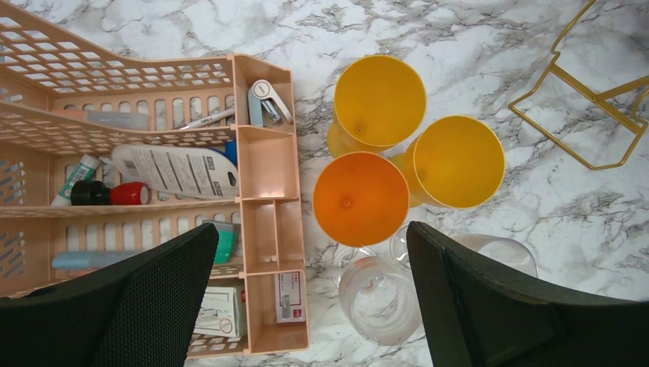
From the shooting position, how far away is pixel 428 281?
121 mm

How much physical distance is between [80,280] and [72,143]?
38.2 centimetres

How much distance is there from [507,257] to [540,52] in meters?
0.392

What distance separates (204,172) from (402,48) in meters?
0.321

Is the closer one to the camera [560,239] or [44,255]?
[44,255]

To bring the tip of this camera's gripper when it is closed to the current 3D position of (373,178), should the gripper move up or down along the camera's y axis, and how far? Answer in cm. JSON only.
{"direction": "up", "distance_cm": 2.8}

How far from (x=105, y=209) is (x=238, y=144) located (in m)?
0.160

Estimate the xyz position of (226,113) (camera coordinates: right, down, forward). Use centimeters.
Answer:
(-13.5, -9.8, 43.9)

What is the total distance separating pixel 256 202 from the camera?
0.384m

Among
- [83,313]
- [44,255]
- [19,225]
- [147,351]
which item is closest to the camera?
[83,313]

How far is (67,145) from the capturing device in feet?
1.265

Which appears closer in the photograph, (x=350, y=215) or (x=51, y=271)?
(x=350, y=215)

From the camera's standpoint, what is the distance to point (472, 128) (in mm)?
303

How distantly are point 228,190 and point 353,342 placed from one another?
0.256m

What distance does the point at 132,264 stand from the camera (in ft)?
0.304

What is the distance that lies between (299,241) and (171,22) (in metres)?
0.353

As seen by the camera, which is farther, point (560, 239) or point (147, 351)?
point (560, 239)

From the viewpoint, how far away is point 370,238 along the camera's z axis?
29.5cm

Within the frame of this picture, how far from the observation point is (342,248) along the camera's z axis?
44.4cm

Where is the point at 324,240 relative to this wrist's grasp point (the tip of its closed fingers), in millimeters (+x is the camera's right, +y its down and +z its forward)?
(2, 52, 295)

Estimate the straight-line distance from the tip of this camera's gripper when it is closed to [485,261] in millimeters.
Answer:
75

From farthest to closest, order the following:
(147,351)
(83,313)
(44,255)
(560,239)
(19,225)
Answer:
(560,239), (44,255), (19,225), (147,351), (83,313)

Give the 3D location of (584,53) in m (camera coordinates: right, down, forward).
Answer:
(0.379, -0.197, 0.483)

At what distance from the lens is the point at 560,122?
0.472m

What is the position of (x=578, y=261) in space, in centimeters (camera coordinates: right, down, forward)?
(35.0, 10.3, 45.6)

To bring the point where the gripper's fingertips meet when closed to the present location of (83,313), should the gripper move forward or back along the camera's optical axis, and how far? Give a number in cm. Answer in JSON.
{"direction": "back", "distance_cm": 8.3}

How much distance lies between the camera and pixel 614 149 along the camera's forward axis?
473 millimetres
